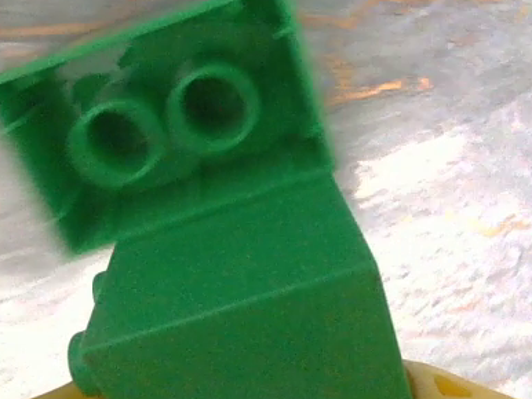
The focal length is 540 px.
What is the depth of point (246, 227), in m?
0.076
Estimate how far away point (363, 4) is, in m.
0.100
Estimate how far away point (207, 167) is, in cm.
9.3
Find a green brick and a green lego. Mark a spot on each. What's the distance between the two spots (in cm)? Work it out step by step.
Green brick: pixel (239, 340), depth ≈ 6.1 cm
Green lego: pixel (181, 116), depth ≈ 8.2 cm
Difference in the image plane ≈ 3.0 cm
Depth difference = 8.2 - 6.1 = 2.1 cm
Total distance = √(difference in the image plane² + depth difference²) = √(3.0² + 2.1²) = 3.7 cm
